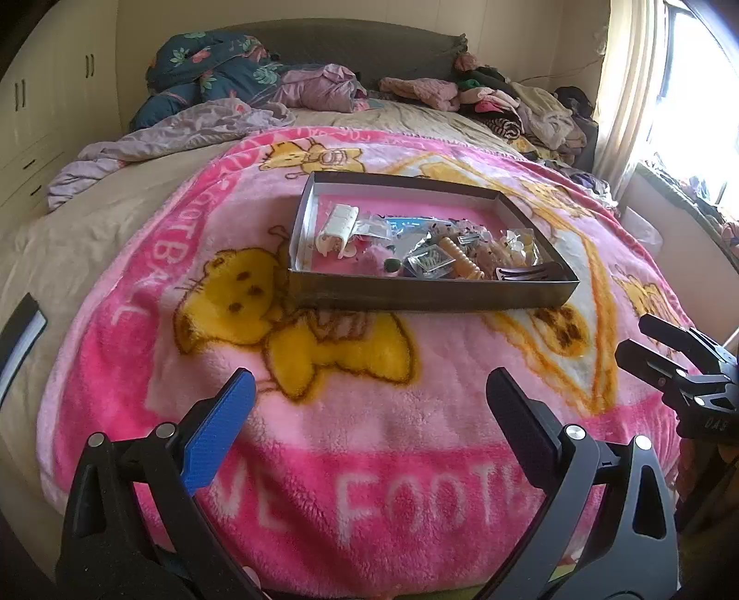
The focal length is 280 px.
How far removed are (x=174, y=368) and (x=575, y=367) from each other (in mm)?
371

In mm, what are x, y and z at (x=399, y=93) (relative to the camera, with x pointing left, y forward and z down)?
(-191, 1436, -1246)

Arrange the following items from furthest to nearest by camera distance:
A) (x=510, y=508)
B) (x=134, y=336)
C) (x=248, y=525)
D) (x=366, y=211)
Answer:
(x=366, y=211) > (x=134, y=336) > (x=510, y=508) > (x=248, y=525)

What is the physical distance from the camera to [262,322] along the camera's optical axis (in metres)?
0.219

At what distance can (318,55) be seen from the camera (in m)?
1.403

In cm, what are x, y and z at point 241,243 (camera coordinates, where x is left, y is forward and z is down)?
(14.2, 29.3, -5.7)

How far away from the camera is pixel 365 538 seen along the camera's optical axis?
0.128m

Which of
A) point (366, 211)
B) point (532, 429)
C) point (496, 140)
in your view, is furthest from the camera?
point (496, 140)

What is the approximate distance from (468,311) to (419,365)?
0.262ft

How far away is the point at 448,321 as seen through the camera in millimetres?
250

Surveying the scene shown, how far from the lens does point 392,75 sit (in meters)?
1.534

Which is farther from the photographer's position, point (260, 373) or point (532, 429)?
point (260, 373)

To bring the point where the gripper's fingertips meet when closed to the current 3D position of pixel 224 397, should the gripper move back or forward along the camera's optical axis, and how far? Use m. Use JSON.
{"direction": "back", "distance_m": 0.050}

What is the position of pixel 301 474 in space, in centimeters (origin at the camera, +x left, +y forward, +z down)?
(4.1, 14.6, 11.0)

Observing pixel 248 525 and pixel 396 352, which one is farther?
pixel 396 352

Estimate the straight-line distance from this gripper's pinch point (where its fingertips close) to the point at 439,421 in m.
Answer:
0.096

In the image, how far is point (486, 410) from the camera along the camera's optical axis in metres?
0.195

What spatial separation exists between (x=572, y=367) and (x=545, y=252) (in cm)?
15.6

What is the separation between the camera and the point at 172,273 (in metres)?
0.264

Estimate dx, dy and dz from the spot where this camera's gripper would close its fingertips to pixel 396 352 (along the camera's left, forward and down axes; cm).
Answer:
(-2.2, 9.2, 1.1)

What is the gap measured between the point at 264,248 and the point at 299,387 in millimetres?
163

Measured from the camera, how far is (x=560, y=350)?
0.243 metres

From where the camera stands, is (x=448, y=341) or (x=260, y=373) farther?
(x=448, y=341)

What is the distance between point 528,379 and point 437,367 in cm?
8.9

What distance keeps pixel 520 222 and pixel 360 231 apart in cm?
25.6

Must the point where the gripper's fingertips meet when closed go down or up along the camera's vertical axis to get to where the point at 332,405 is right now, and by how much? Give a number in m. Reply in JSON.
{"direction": "down", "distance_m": 0.043}

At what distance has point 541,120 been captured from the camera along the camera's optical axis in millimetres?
1287
